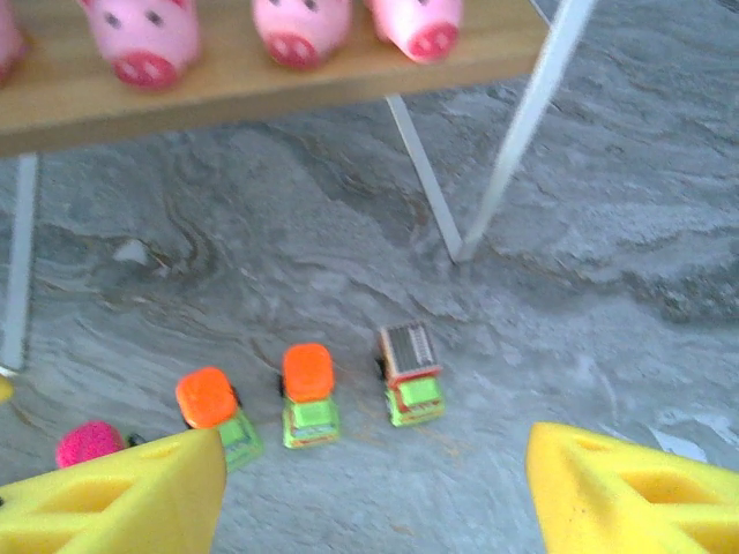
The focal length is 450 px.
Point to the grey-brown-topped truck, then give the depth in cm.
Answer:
(413, 372), 23.6 cm

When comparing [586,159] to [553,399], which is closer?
[553,399]

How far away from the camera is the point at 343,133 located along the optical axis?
0.36 metres

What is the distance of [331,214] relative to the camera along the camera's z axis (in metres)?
0.32

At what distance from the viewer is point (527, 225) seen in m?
0.33

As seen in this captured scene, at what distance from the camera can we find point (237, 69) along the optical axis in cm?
15.2

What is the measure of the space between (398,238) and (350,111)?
128 millimetres

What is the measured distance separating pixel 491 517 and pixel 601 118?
33.0 centimetres

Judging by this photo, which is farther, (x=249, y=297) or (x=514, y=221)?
(x=514, y=221)

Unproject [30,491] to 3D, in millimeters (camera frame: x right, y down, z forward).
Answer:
(-51, 32, 67)

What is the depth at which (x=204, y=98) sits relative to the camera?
0.14 metres

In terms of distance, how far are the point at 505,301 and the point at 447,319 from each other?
0.137ft

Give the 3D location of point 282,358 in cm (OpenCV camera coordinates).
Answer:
(-5.4, 4.9, 27.2)

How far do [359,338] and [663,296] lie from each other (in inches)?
8.26

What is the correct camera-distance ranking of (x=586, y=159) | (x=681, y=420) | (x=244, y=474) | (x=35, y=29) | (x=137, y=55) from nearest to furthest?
1. (x=137, y=55)
2. (x=35, y=29)
3. (x=244, y=474)
4. (x=681, y=420)
5. (x=586, y=159)

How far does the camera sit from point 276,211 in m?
0.32

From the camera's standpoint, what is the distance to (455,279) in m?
0.30

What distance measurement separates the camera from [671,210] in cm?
34.0
